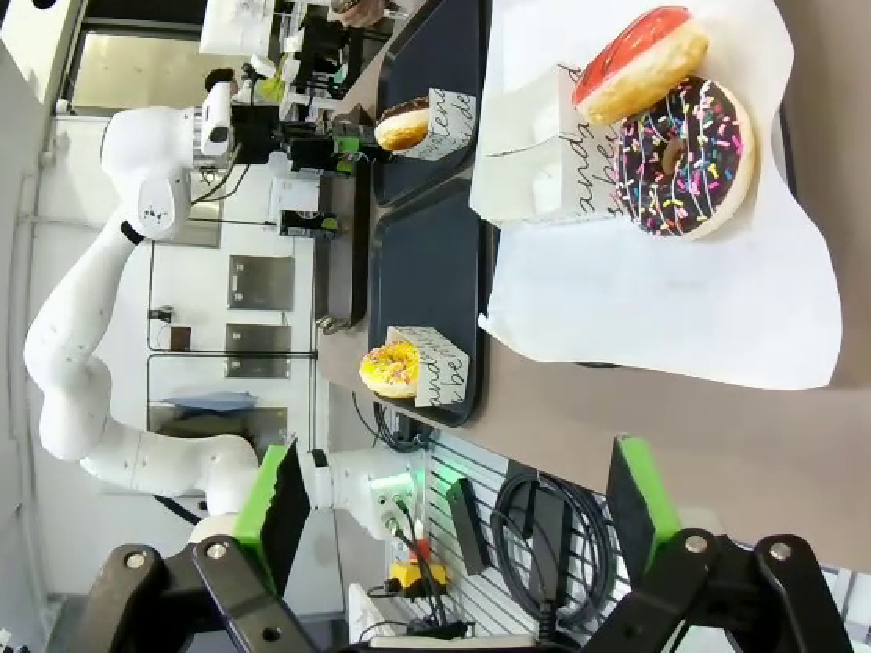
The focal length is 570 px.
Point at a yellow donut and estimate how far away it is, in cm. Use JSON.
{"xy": [387, 370], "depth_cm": 59.6}
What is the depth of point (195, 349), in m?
4.055
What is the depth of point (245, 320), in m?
4.196
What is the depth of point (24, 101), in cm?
309.2
